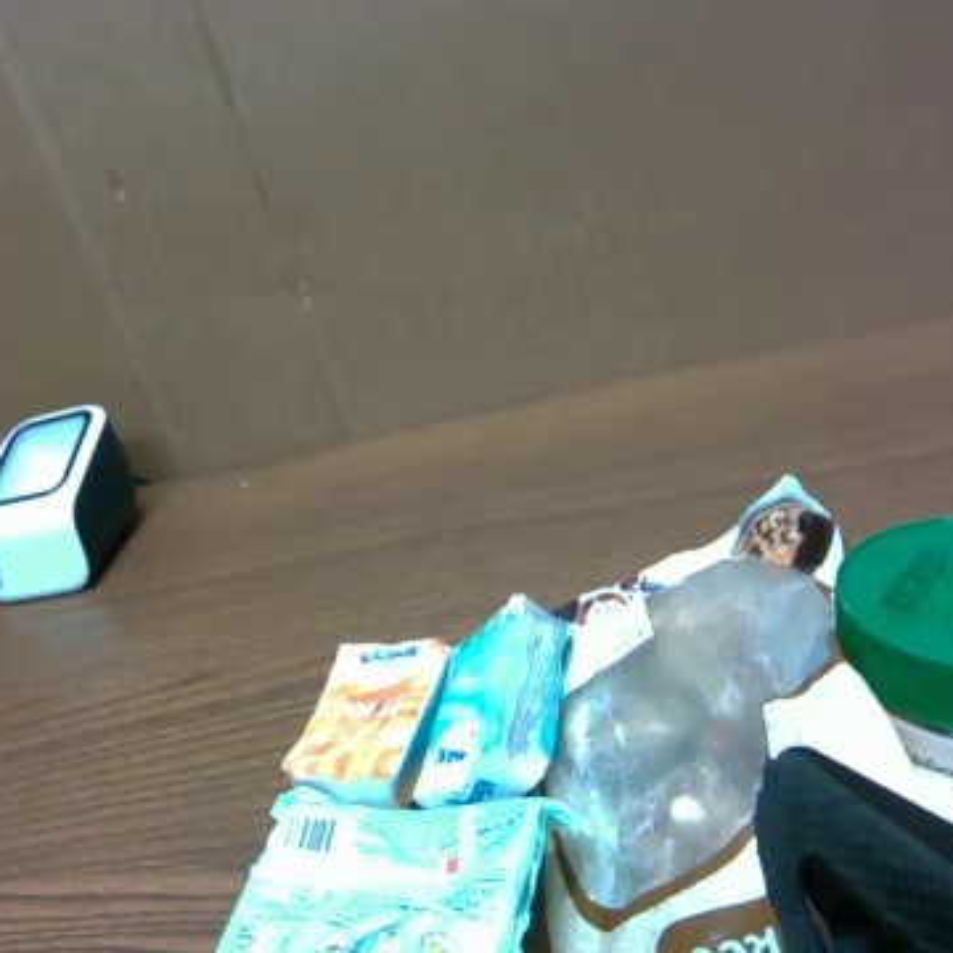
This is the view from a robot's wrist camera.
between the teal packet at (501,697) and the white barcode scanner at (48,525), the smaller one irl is the teal packet.
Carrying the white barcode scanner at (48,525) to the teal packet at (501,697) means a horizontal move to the right in the frame.
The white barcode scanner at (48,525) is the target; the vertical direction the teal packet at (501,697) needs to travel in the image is up.
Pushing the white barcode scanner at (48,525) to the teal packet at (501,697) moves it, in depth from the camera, closer
